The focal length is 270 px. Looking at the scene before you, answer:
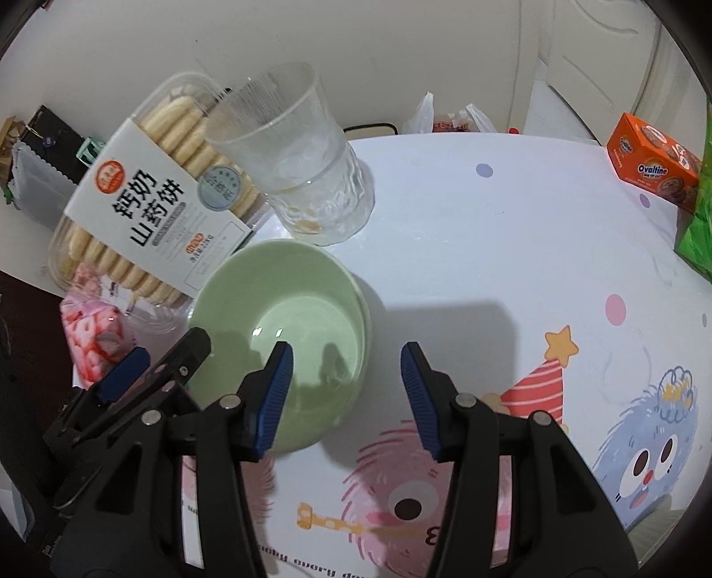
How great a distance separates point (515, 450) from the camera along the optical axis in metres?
0.06

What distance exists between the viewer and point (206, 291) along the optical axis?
15.3cm

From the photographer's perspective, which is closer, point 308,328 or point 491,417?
point 491,417

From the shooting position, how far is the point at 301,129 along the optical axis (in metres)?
0.12

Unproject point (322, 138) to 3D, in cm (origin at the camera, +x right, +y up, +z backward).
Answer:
(-1.2, 7.7, -13.6)

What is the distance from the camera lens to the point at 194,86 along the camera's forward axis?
0.15m

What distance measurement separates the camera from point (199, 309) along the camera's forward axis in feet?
0.49

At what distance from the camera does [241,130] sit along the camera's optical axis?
14.6 cm

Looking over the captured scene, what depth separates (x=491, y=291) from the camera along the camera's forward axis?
162 mm

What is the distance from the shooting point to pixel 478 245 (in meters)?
0.17

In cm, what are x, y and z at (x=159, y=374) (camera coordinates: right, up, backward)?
(-8.5, -4.4, -10.0)

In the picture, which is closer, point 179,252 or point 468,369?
point 468,369

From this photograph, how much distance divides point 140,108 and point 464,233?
0.25 metres

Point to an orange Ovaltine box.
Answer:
(654,161)

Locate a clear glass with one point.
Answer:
[293,169]

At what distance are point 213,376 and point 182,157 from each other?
156 millimetres

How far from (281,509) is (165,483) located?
159 millimetres

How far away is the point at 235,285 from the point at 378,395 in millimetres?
114
